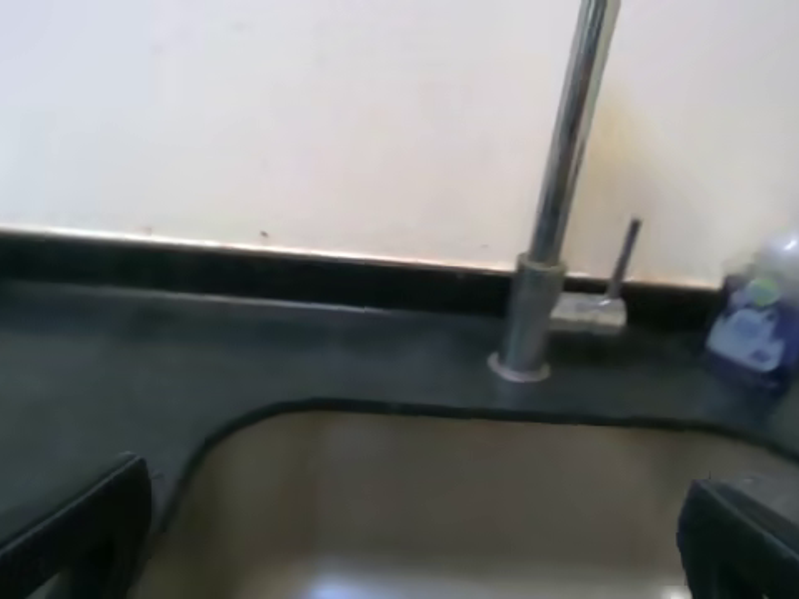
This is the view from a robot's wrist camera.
fingertips to the sink basin seen at (357,506), full move in tool frame pls
Use cm. -> 4.9 left / 25.3 down / 21.9 forward
Does the faucet seen at (520,365) lie closer than 20 cm to the tips of the claw? -> nope
